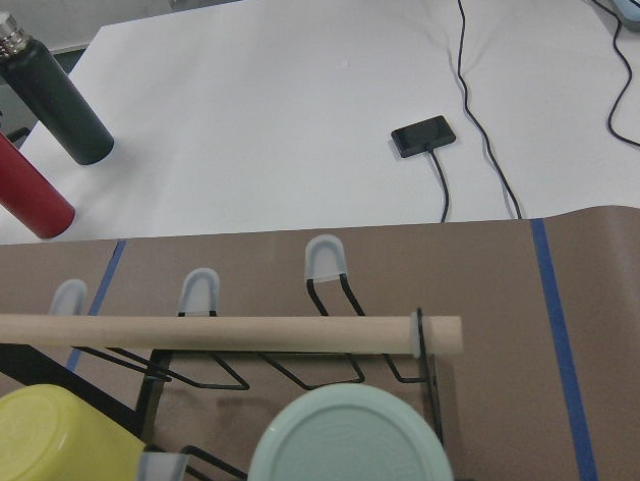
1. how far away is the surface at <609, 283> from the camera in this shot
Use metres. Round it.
around 0.37 m
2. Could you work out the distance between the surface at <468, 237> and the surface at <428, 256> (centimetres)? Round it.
around 4 cm
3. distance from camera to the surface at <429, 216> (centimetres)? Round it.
around 58 cm
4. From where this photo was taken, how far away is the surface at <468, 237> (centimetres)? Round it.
around 42 cm
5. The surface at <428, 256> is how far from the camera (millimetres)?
around 421 mm
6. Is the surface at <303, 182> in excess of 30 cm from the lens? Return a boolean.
true
